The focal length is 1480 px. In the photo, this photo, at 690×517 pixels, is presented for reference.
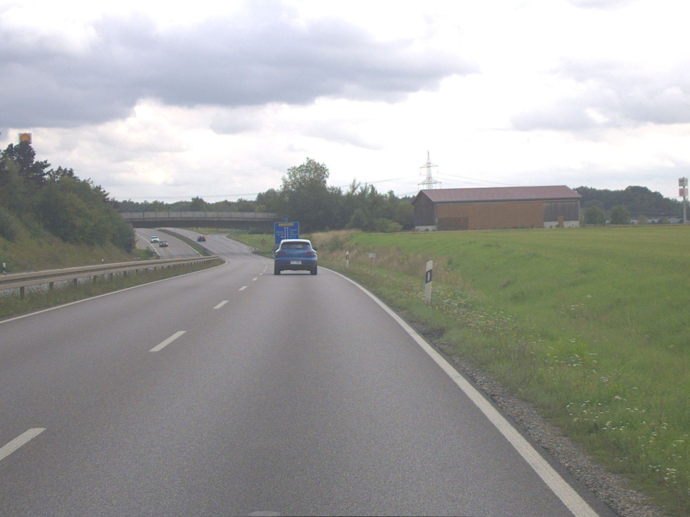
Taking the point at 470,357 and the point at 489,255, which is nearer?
the point at 470,357

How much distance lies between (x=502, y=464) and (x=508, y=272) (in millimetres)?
41446

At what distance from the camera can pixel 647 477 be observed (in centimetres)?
951

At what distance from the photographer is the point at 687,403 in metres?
13.6

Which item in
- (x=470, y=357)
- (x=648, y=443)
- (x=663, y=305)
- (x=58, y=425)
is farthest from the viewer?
(x=663, y=305)

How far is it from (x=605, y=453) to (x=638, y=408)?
6.83 feet

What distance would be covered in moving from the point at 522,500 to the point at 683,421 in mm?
3292

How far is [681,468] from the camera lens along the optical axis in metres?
9.44

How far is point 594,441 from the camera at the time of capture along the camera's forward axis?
35.8 ft

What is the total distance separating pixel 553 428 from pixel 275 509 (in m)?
4.38

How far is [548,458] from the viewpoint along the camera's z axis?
1006 centimetres

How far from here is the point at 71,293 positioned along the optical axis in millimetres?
36244

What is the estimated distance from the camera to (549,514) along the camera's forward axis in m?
8.01

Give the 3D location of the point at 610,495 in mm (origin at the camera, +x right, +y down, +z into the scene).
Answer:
(1579, 1404, 8800)

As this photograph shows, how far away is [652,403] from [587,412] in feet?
5.70

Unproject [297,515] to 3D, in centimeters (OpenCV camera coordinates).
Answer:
(-26, 139, 804)

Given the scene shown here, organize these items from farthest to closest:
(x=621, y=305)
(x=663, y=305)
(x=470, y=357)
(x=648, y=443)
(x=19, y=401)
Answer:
(x=621, y=305), (x=663, y=305), (x=470, y=357), (x=19, y=401), (x=648, y=443)

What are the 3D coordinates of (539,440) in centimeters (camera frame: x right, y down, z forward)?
(144, 134, 1093)

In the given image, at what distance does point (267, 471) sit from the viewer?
31.0ft

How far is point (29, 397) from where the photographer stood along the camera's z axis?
13.9m

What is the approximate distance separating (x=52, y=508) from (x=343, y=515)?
5.34ft

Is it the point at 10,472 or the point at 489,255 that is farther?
the point at 489,255

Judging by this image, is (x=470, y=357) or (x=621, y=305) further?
(x=621, y=305)
